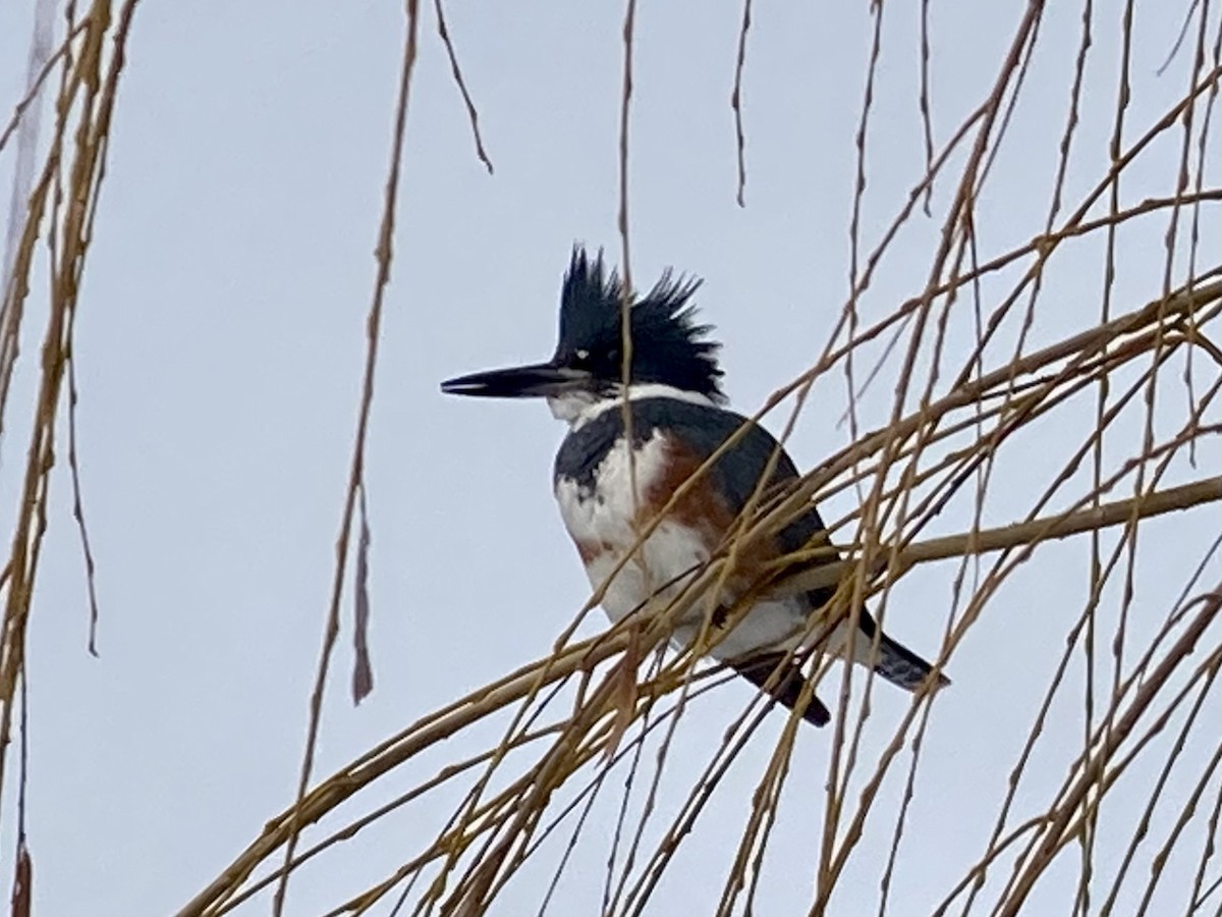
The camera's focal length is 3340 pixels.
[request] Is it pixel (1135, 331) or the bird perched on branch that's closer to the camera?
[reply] pixel (1135, 331)
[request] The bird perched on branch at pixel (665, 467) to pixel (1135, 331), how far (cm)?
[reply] 57.3 centimeters
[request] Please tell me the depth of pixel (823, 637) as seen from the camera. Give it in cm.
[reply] 93.5 centimeters
